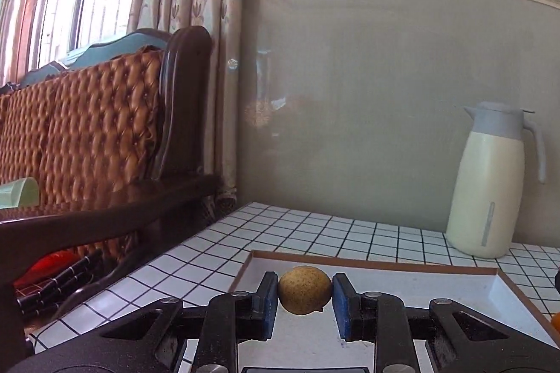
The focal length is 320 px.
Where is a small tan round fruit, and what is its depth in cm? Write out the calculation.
Location: (304, 289)
Edges: (304, 265), (304, 314)
Apparent size = 314 - 265 = 49 px
True size ~ 2.3 cm
Distance from the camera = focal length * true size / apparent size = 320 * 2.3 / 49 = 15.0 cm
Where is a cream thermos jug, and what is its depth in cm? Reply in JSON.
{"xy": [489, 185], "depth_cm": 47.7}
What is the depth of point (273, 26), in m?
0.661
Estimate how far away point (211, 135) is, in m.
0.712
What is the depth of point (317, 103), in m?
0.680
